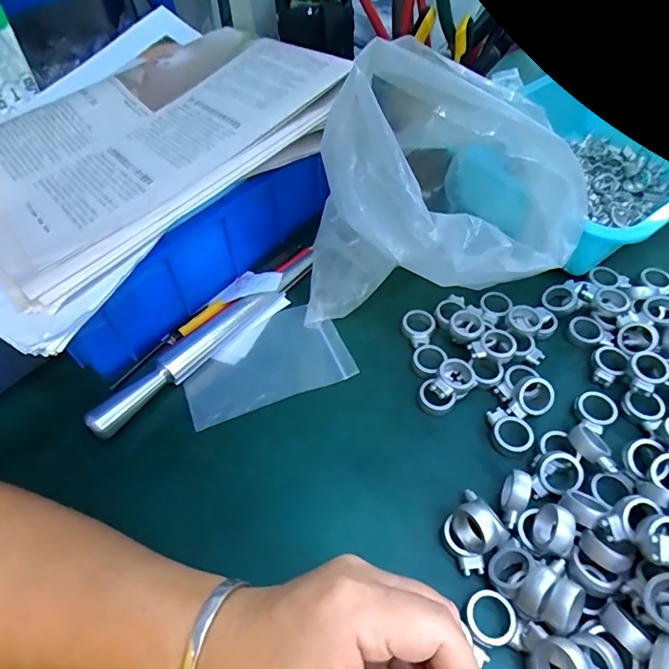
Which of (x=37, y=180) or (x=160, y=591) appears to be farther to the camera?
(x=37, y=180)

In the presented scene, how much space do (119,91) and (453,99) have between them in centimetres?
26.9

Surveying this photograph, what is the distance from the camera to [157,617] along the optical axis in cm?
20.3

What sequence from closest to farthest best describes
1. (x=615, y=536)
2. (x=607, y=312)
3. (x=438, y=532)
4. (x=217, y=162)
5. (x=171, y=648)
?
(x=171, y=648) → (x=615, y=536) → (x=438, y=532) → (x=217, y=162) → (x=607, y=312)

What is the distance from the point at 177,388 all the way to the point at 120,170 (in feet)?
0.531

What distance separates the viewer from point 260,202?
14.72 inches

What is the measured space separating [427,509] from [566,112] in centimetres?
49.1

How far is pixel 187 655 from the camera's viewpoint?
200 mm

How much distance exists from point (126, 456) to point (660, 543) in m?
0.318

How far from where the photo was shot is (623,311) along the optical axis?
1.202 ft

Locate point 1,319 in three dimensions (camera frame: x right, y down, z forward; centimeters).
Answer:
(-20.0, -0.9, 28.6)

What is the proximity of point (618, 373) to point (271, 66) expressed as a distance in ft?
1.141

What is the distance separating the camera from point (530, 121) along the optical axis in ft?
0.981

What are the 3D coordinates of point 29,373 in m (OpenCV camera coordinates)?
(-0.233, 0.030, 0.363)

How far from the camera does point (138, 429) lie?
0.340m

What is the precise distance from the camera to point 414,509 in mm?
298

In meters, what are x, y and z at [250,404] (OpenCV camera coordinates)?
(-0.060, 0.050, 0.340)

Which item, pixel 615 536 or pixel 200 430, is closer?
pixel 615 536

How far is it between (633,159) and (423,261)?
0.364 m

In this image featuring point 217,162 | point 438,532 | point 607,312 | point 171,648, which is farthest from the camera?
point 607,312

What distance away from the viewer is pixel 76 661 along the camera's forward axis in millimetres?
208

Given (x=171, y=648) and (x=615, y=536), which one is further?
(x=615, y=536)

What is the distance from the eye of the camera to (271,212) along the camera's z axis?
39.4 centimetres
